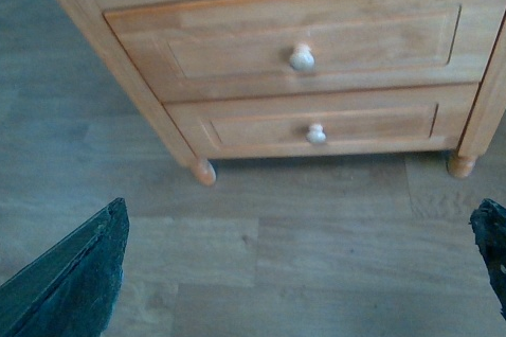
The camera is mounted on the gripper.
With respect to the fingers, the round knob located at (x=303, y=61) is located on the right.
The gripper's remaining advance to be level with the round knob located at (x=303, y=61) is 12.3 inches.
